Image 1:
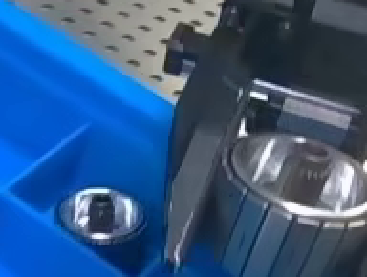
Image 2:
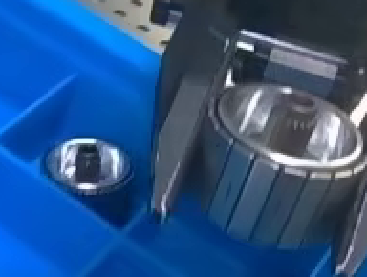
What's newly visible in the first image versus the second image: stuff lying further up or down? up
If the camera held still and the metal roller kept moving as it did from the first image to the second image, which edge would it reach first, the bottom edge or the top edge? the top edge
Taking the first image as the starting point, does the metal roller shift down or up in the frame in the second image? up
